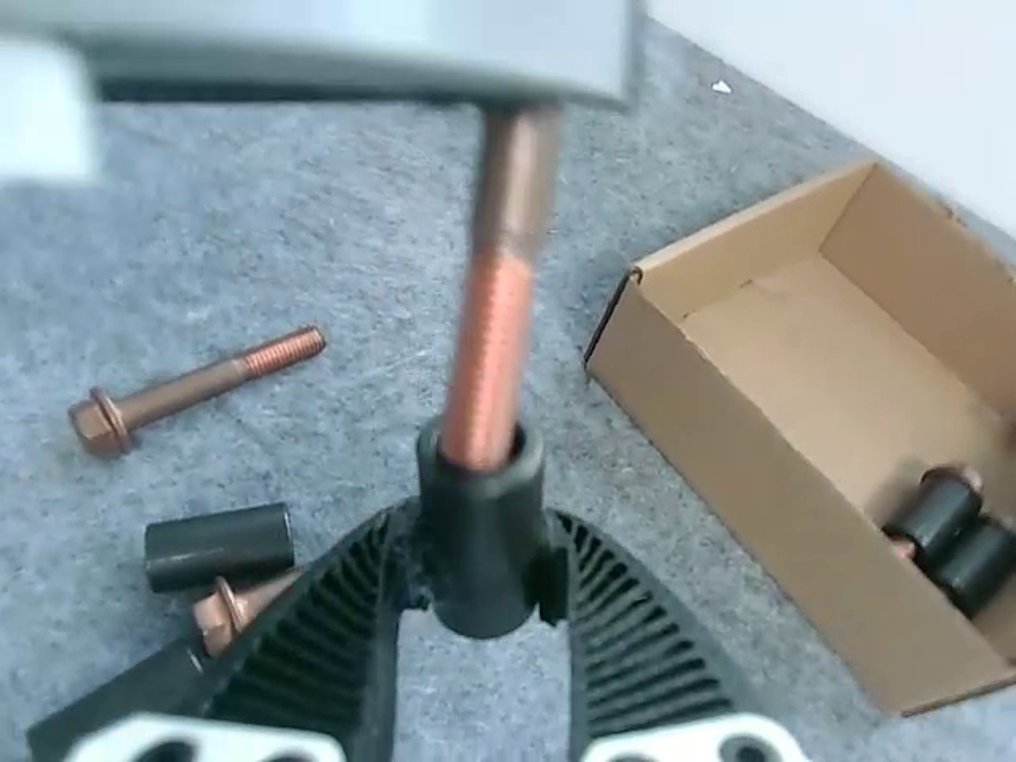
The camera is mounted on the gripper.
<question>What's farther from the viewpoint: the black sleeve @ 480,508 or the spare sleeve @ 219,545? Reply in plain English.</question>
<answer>The spare sleeve is the more distant one.</answer>
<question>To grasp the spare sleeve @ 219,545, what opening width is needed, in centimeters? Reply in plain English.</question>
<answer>roughly 1.6 centimeters</answer>
